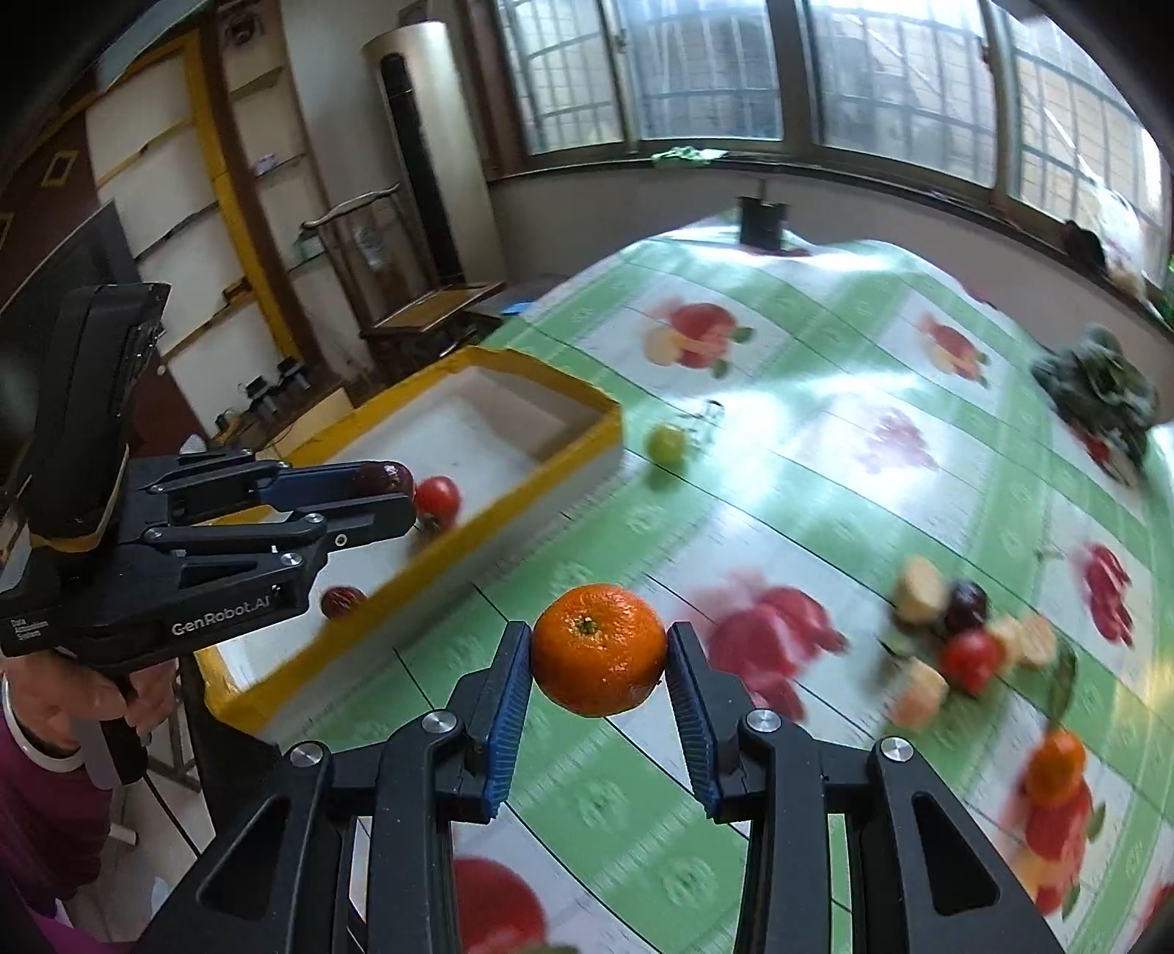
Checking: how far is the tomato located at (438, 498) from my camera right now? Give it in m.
0.261 meters

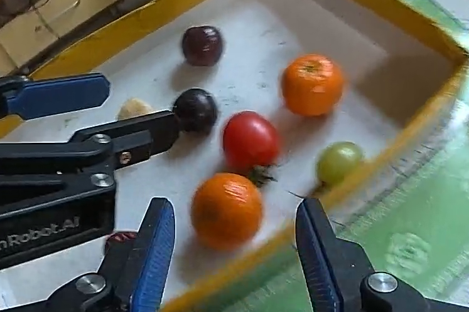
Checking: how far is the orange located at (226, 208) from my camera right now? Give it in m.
0.167 meters

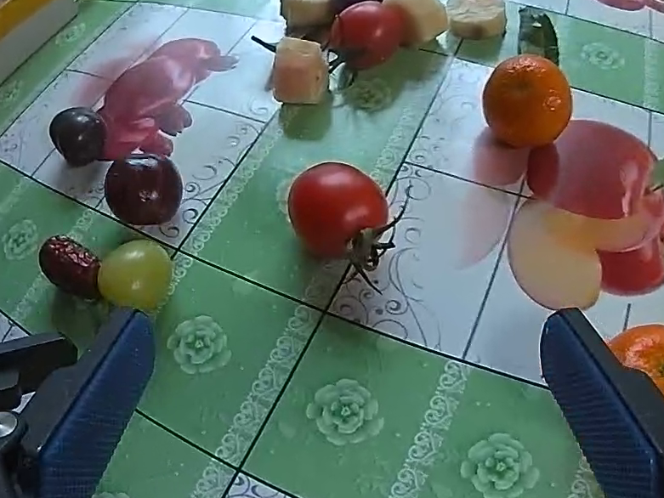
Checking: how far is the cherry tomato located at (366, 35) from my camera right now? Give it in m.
0.222 meters

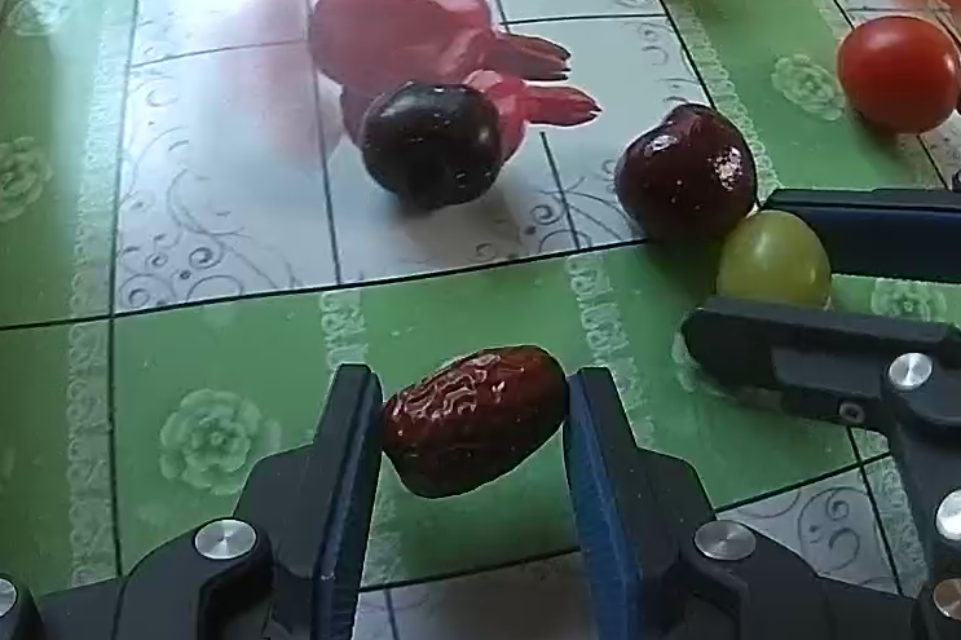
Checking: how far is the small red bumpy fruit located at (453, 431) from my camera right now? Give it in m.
0.110 meters

